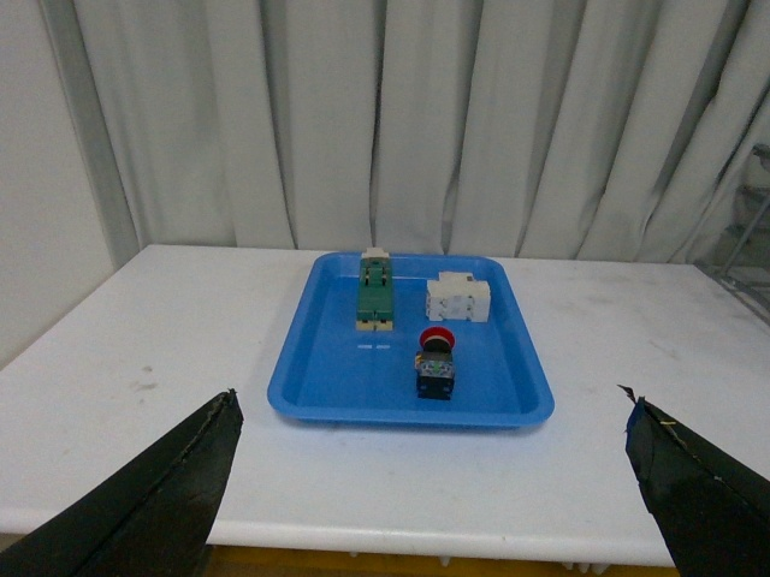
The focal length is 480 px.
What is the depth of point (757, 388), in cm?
50.3
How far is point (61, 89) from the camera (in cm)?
57.4
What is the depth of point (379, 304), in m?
0.569
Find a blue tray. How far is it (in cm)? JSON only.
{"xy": [341, 373], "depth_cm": 50.6}
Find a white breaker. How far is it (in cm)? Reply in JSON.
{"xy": [458, 295], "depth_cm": 57.8}
